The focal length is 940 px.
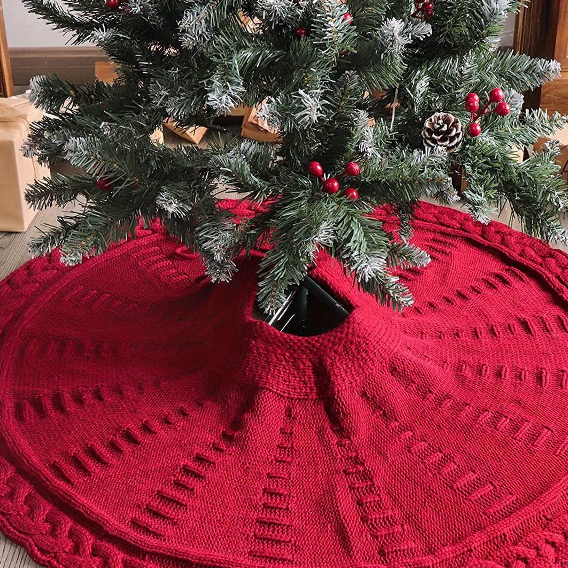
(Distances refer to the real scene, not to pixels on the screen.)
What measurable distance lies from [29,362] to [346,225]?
0.64m

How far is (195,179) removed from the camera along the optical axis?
1408 millimetres

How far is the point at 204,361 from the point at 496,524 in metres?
0.55

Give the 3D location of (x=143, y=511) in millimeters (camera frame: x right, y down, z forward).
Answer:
(-201, 324, 1348)

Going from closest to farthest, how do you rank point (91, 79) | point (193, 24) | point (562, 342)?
point (193, 24), point (562, 342), point (91, 79)

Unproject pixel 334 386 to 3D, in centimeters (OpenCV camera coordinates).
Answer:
(8, 16, 147)

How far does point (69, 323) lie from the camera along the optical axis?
172 centimetres

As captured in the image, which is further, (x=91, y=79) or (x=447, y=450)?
(x=91, y=79)

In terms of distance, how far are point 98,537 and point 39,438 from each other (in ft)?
0.75

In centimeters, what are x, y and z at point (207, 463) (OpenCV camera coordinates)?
(-11, 27, 142)

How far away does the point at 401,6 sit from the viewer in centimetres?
134

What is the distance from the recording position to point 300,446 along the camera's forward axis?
143cm

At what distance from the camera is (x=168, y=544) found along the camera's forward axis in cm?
129

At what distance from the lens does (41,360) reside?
1.63 meters

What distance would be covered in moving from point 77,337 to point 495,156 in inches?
31.1

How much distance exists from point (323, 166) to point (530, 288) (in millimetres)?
593

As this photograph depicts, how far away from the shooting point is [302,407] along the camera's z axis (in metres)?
1.48

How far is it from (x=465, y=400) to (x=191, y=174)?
0.56 meters

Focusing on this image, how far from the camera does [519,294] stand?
177cm

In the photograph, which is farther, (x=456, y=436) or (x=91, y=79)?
(x=91, y=79)

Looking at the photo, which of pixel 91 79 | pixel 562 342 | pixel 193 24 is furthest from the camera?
pixel 91 79

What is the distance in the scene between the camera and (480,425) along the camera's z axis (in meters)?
1.46
